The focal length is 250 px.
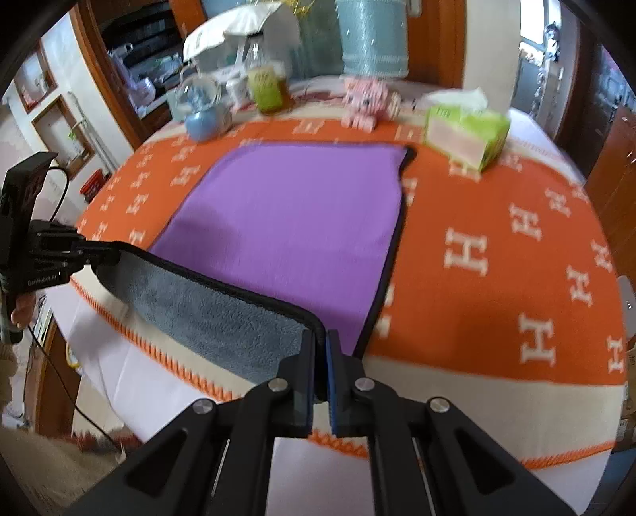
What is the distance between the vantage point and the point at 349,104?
330mm

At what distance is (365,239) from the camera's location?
0.740 feet

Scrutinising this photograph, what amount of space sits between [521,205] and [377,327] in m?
0.259

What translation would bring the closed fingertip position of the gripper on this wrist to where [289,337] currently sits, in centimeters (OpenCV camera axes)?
(-1.8, 0.0, 0.3)

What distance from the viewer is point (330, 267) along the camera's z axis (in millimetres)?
217

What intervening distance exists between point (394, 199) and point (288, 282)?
0.140 meters

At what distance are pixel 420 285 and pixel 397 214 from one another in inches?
3.08

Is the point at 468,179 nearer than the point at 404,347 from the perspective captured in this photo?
No

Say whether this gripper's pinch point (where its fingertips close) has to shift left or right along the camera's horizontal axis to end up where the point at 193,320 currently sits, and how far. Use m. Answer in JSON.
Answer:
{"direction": "left", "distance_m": 0.094}

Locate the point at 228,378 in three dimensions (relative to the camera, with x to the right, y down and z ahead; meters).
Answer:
(-0.076, 0.089, 0.183)

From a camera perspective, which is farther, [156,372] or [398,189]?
[398,189]

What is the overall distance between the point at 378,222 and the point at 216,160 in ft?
1.006

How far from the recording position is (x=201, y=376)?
0.609 ft

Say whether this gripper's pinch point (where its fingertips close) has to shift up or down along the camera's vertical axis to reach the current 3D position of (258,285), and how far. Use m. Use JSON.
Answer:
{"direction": "up", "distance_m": 0.025}

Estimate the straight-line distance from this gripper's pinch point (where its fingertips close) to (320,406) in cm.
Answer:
7.2

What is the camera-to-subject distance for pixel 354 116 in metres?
0.348

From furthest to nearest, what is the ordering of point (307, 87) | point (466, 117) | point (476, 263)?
point (307, 87), point (466, 117), point (476, 263)

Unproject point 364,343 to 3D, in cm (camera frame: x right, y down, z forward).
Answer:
(3.5, 5.4, 17.9)

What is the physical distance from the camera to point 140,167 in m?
0.447

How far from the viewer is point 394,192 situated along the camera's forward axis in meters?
0.248

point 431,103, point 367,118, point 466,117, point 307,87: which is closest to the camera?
point 466,117

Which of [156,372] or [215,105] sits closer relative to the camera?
[156,372]

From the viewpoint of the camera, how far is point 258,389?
0.242 feet

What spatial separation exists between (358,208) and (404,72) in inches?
14.38

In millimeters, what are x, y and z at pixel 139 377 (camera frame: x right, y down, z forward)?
(-192, 111, 189)

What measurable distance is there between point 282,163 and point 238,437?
326 millimetres

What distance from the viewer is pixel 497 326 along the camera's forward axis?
0.550 ft
